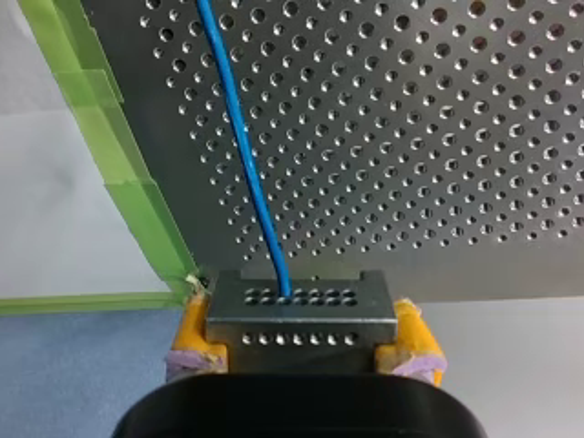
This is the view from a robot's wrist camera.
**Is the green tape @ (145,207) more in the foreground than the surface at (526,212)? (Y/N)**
N

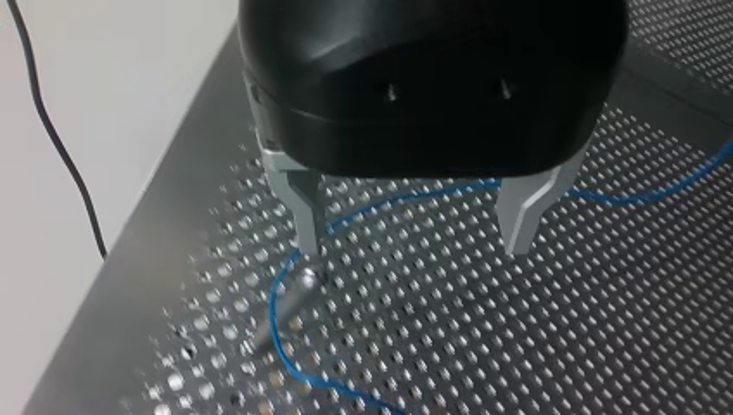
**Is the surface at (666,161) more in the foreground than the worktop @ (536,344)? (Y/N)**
N

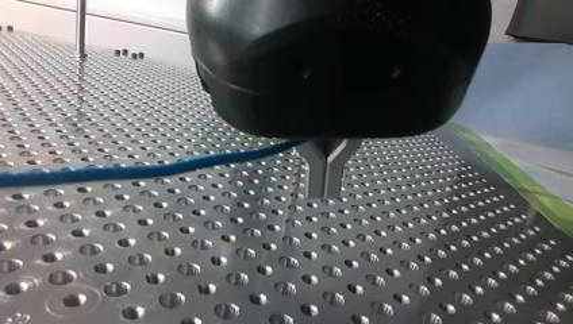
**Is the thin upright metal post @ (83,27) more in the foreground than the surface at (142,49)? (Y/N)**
Y

